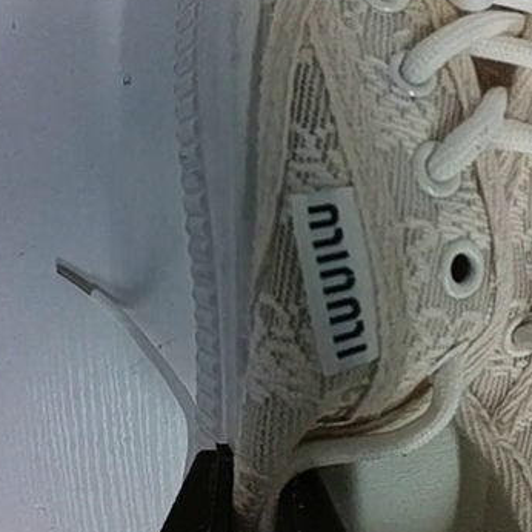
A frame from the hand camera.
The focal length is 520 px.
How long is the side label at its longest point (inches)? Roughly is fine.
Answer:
1
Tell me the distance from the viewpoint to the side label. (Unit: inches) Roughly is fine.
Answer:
3
